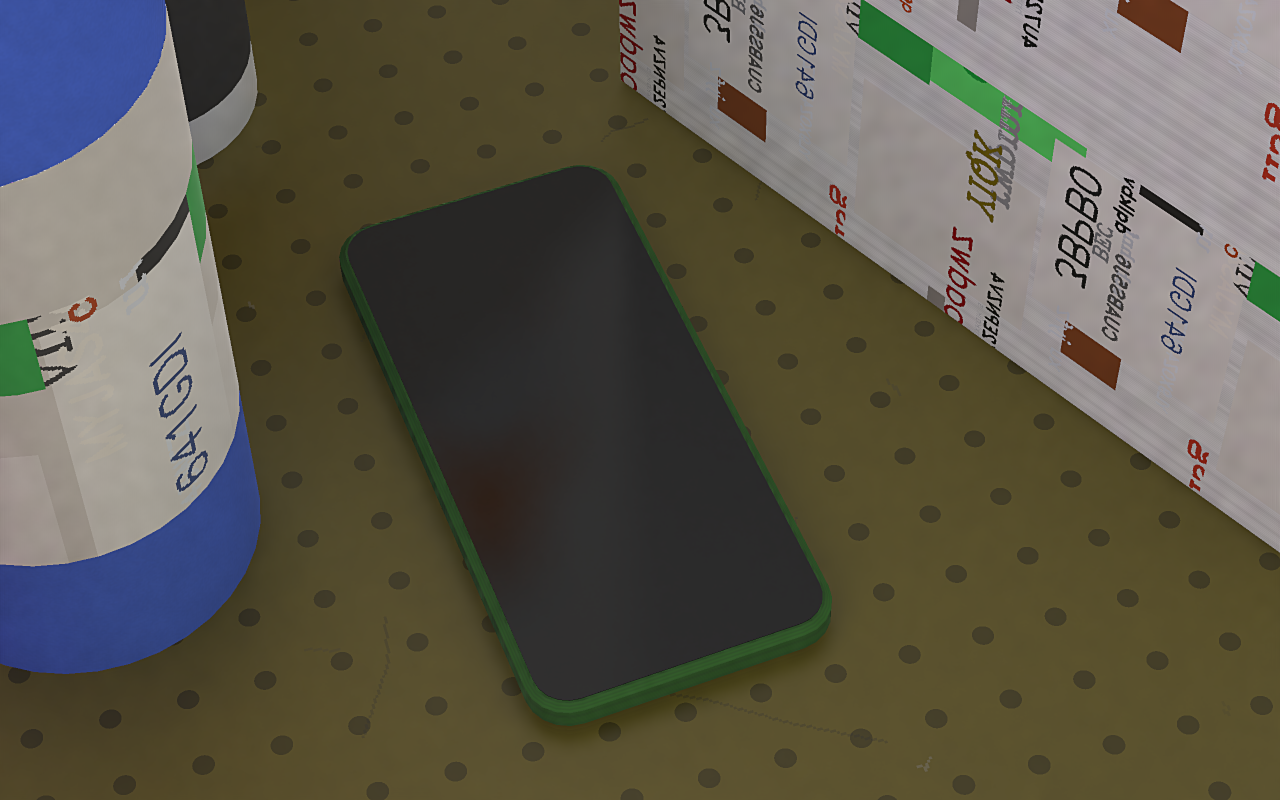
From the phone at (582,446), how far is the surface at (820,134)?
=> 92 millimeters.
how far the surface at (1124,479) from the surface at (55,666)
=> 233 millimeters.
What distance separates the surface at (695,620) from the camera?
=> 613 millimeters.
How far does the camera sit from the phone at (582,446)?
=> 641 millimeters.
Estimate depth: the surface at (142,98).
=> 513 millimeters.
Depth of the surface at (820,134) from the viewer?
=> 667 millimeters.
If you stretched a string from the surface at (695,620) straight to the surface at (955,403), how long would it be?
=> 86 millimeters.
